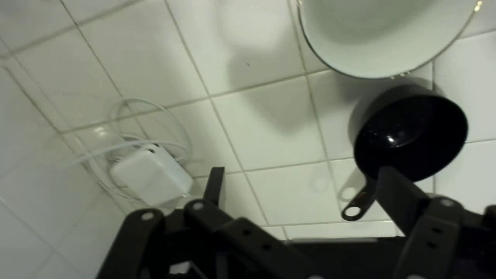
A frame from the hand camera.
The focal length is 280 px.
If the white charger were stacked directly on top of the black measuring cup, which way would the white charger have to shift sideways in the image: right or left?
Answer: right
If the items were listed from top to bottom as they appear in the image, would the black measuring cup come before the white charger?
Answer: yes
Turned a quarter turn clockwise, would the handle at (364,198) sit above the white charger in the picture?
Answer: no
To push the black measuring cup off the nearer of the photo's left and right edges, which side of it do I poke, left or right?
Answer: left
If a gradient fades the image to black at its top edge, which of the handle or the black measuring cup would be dimmed more?
Answer: the black measuring cup
